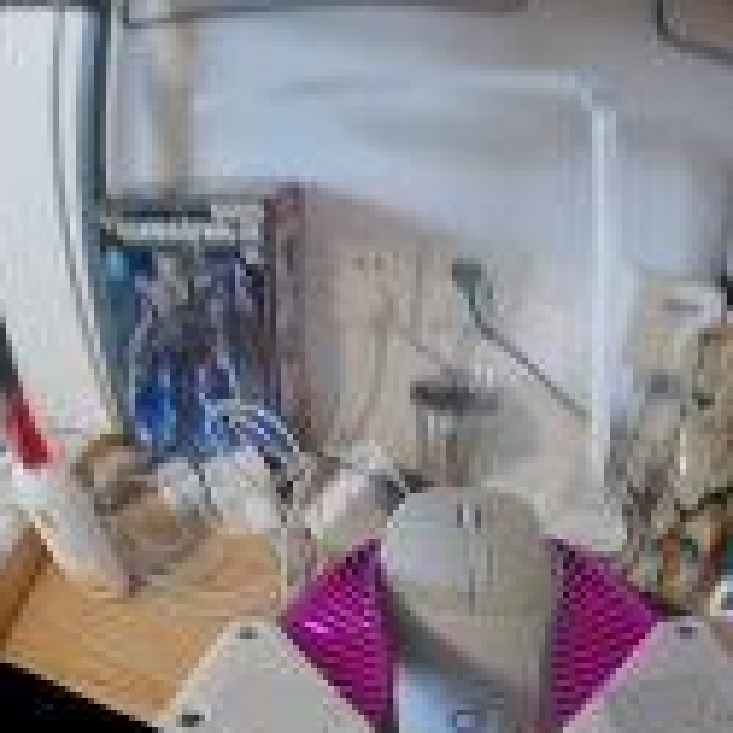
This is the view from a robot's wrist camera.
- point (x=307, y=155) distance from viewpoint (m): 0.516
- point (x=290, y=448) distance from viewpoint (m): 0.608
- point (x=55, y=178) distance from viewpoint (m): 0.550
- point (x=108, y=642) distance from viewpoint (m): 0.415
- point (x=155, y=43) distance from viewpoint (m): 0.473
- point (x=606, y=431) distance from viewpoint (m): 0.522
